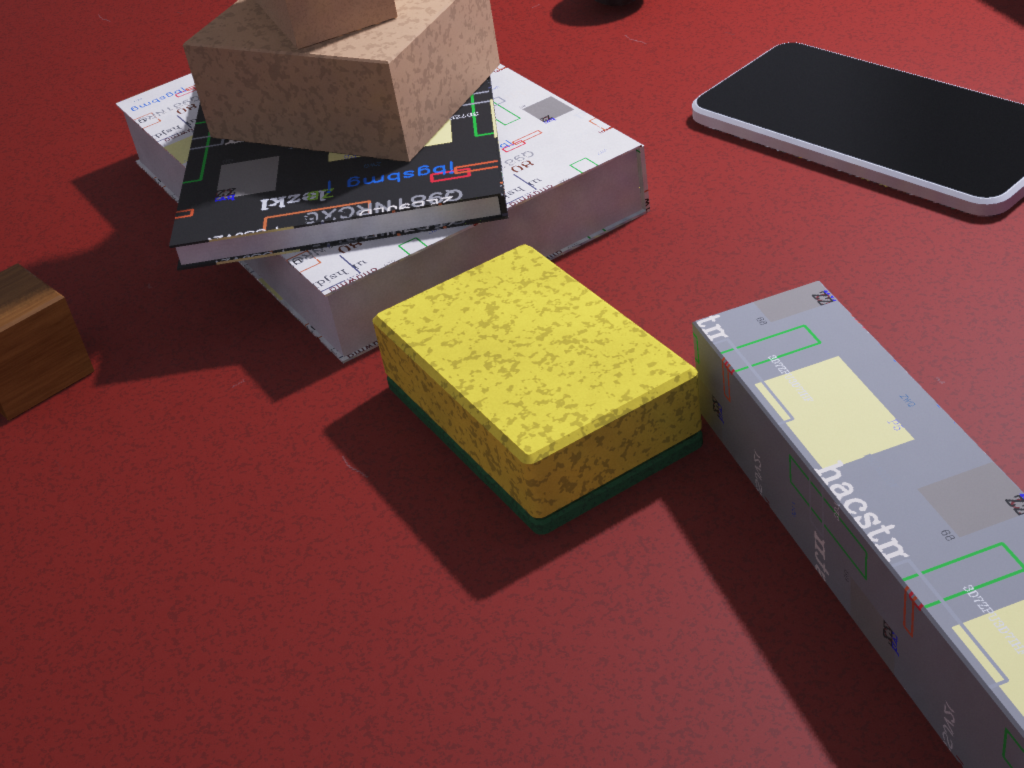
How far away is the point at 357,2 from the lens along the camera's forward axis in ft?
1.78

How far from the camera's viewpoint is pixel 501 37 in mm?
719

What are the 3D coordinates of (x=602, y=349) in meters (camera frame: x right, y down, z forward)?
(0.028, -0.011, 0.461)

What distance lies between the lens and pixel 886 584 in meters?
0.37

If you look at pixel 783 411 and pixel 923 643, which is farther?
pixel 783 411

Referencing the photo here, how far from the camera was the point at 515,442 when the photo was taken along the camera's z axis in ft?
1.42

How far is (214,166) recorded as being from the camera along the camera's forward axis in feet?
1.87

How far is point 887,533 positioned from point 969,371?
123 millimetres

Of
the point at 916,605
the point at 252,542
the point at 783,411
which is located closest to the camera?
the point at 916,605

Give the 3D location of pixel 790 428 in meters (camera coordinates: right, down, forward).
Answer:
(0.078, 0.012, 0.411)

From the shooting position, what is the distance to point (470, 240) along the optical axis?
53.7 cm

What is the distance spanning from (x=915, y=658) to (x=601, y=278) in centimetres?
22.0

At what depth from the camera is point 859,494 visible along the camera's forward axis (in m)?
0.39

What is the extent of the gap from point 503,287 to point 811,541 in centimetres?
14.2

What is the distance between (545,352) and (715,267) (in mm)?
107

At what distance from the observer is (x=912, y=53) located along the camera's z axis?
2.126 ft

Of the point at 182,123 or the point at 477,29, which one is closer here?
the point at 477,29

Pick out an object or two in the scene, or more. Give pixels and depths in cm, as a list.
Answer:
- sponge [540, 386]: 45.1 cm
- box [343, 78]: 53.8 cm
